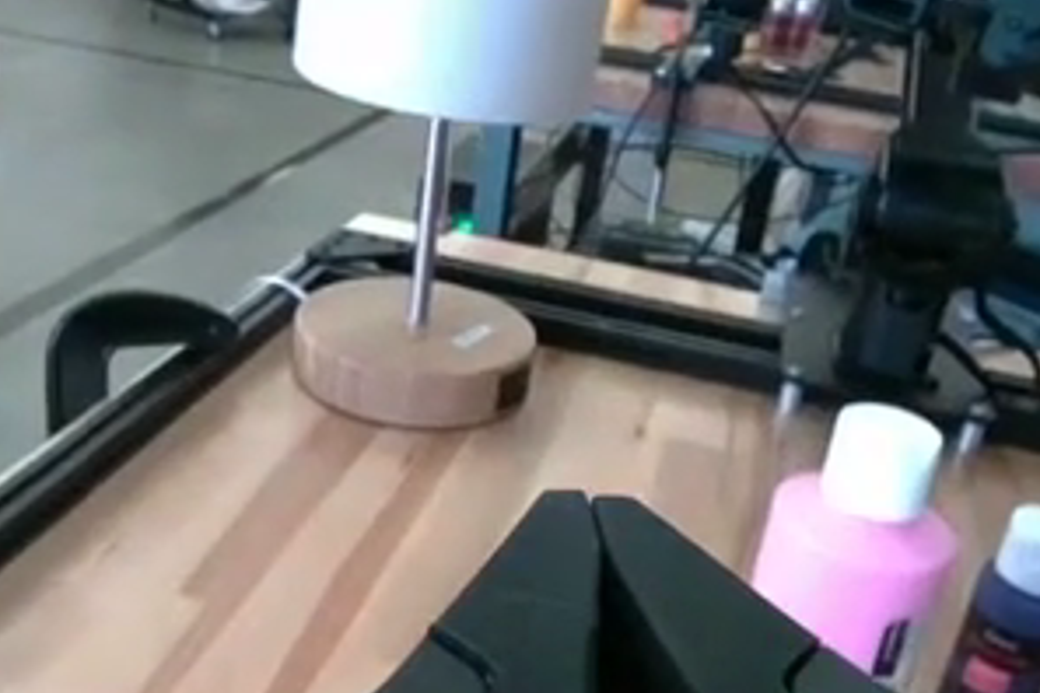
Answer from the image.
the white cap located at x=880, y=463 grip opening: 27 millimeters
